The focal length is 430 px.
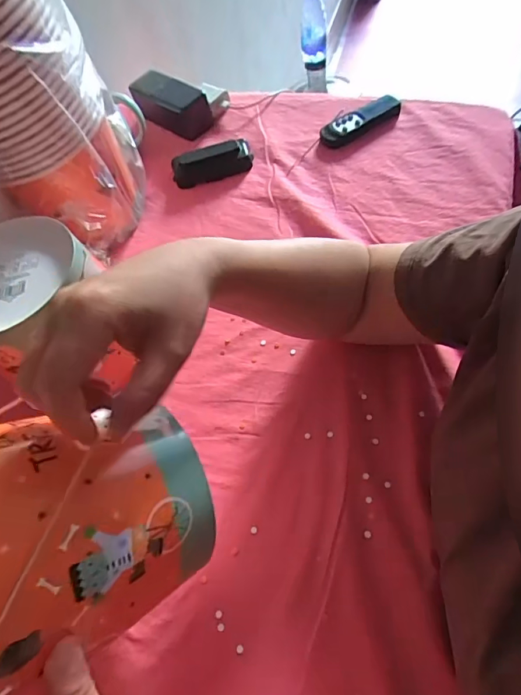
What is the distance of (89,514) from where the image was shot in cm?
22.1

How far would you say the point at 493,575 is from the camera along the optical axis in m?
0.251

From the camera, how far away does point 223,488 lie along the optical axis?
38.6cm

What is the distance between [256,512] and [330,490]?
6.6 cm

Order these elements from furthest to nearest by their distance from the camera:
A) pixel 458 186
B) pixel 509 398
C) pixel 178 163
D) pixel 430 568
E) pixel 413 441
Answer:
1. pixel 178 163
2. pixel 458 186
3. pixel 413 441
4. pixel 430 568
5. pixel 509 398

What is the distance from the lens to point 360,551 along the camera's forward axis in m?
0.342

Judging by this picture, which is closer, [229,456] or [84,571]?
[84,571]

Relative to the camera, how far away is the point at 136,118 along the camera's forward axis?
1.942ft

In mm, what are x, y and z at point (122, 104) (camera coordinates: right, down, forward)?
(-181, -318, 573)

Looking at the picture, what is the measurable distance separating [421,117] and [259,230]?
0.911ft

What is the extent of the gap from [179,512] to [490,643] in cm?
19.3

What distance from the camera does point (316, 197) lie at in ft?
1.791

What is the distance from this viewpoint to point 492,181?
512 mm

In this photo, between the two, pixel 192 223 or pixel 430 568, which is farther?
pixel 192 223

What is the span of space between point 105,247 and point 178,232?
9.0 centimetres

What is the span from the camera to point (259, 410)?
0.418 meters

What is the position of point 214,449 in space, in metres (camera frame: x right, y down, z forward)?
(-0.043, 0.097, 0.408)

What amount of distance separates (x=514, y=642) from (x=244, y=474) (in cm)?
22.3

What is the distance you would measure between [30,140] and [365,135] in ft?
1.349

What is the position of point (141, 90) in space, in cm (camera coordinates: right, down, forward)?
(-17.6, -38.2, 64.8)

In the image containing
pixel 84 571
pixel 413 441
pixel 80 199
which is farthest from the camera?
pixel 80 199

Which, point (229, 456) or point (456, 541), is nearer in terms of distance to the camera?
point (456, 541)

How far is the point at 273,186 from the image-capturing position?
0.559m
